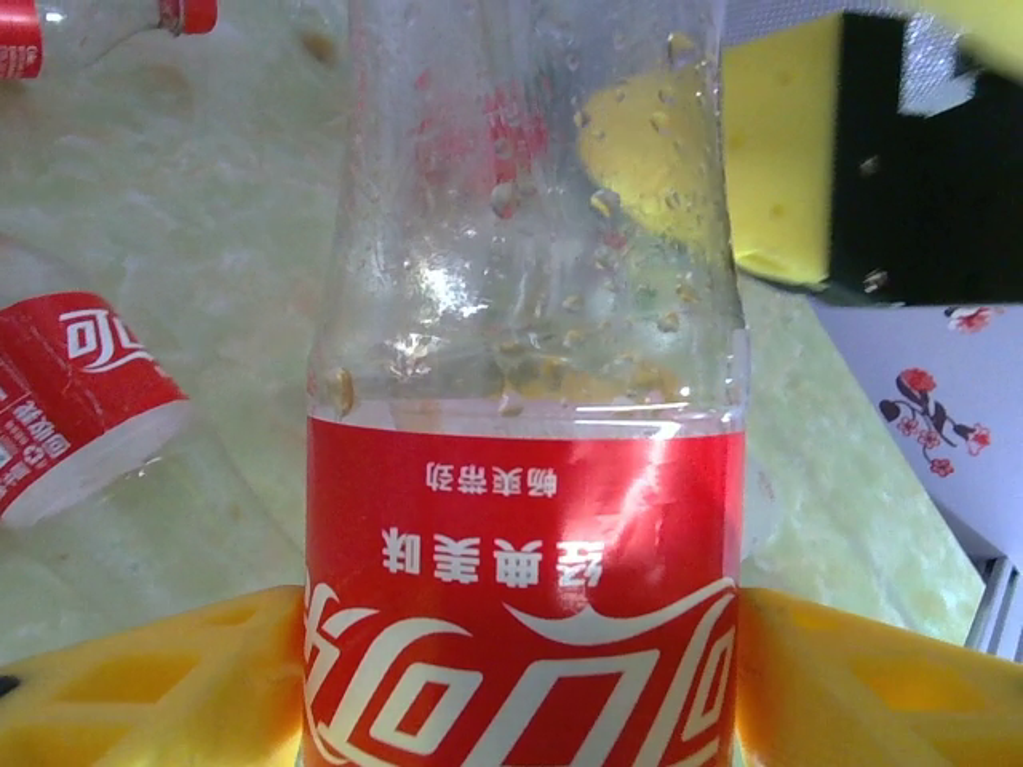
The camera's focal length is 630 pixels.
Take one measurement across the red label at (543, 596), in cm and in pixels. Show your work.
True size: about 5.4 cm
Endpoints: (307, 592), (734, 600)
Size in pixels = sqrt((734 - 307)^2 + (600 - 592)^2) = 427 px
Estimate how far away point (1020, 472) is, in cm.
60.0
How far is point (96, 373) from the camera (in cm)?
18.3
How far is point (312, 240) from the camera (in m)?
0.320
